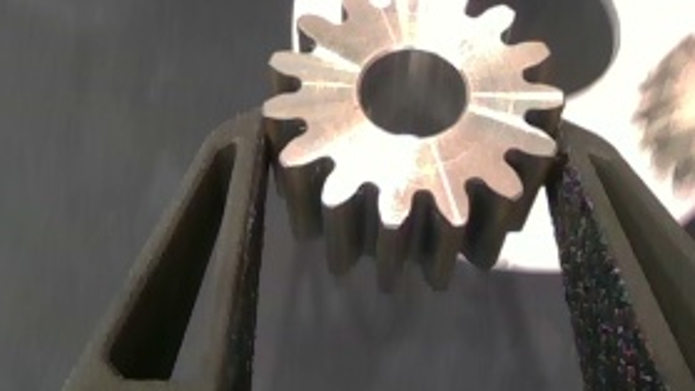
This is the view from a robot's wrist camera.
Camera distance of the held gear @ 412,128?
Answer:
11.6 cm
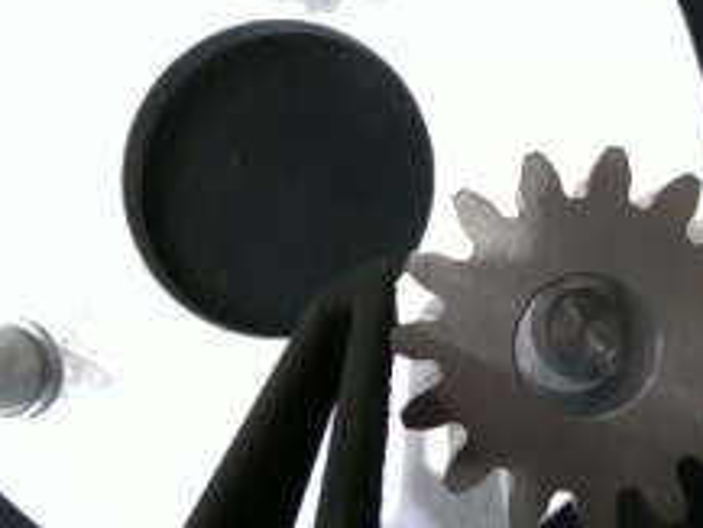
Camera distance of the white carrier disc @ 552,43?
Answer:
16.2 cm
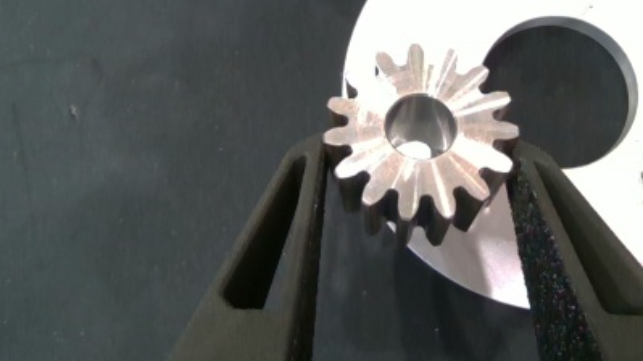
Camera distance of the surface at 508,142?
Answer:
10.9 cm
